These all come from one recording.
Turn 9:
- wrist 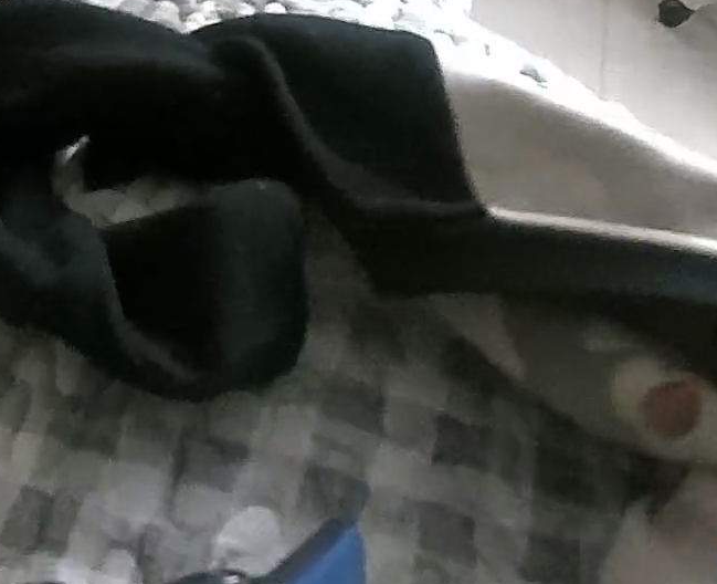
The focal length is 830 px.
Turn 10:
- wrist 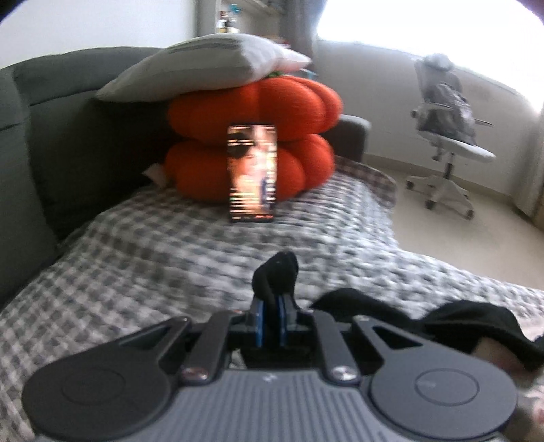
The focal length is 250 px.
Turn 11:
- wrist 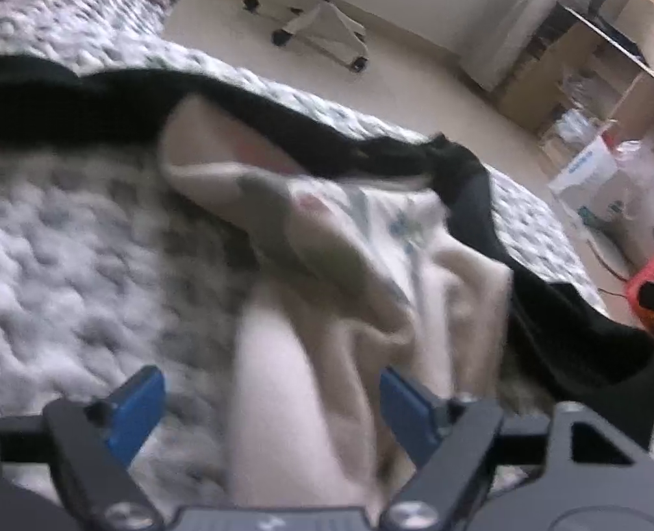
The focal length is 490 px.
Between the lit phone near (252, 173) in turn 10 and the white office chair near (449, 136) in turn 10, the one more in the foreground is the lit phone.
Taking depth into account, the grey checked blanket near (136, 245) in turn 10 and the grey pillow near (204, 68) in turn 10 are 0.294 meters apart.
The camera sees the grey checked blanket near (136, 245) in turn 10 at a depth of 0.331 meters.
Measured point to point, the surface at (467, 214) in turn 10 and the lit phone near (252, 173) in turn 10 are 1.617 meters apart.
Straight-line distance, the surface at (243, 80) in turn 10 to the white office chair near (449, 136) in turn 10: 1.491 meters.
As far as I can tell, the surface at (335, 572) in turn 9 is 0.121 meters from the camera.
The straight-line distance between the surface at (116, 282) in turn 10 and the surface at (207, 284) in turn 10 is 0.134 meters.
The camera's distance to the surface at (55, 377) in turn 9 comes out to 0.214 meters.
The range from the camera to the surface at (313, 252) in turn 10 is 0.334 meters.
